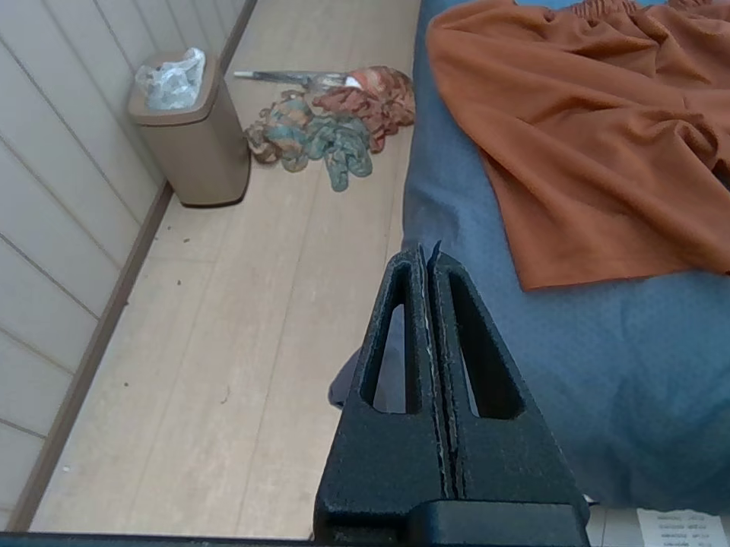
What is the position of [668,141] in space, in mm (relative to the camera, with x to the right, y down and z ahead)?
(288, -126, 464)

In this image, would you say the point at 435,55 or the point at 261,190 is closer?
the point at 435,55

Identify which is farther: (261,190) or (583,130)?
(261,190)

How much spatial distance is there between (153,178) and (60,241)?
369 millimetres

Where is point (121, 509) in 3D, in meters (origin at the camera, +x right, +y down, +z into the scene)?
(-0.470, 0.456, 0.967)

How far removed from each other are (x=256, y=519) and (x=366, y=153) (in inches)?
38.06

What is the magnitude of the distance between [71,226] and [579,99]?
99.6 cm

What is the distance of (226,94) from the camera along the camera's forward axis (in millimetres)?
1260

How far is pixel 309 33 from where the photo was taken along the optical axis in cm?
176.5

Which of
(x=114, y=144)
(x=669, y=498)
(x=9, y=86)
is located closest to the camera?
(x=669, y=498)

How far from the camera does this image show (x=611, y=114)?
494 millimetres

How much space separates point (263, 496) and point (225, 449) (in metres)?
0.13

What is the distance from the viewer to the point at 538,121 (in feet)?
1.73

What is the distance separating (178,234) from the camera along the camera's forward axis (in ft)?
4.42

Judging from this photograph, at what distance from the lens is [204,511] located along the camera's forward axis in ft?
3.10

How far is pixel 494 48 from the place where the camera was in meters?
0.56

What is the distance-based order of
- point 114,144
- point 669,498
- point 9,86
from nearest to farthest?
point 669,498 → point 9,86 → point 114,144

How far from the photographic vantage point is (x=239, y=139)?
135.5 cm

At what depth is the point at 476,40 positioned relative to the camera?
1.861 ft

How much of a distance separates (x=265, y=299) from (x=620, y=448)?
2.964 feet

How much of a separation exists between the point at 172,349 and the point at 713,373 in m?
1.05

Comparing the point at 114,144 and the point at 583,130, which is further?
the point at 114,144

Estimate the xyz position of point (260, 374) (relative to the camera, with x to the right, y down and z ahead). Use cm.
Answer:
(-22.8, 22.2, 109.5)
